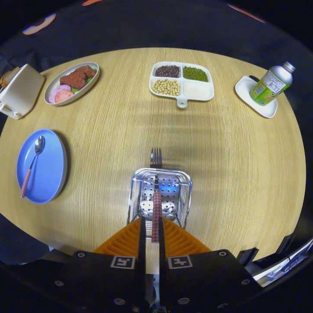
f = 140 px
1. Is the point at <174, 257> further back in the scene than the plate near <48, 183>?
Nope
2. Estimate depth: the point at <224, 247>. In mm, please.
About 213 mm.
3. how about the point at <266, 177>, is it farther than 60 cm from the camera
Nope
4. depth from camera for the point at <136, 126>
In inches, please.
It's about 11 in away.
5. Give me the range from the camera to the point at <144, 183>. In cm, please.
Looks like 24 cm.
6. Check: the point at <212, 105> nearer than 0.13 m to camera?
Nope
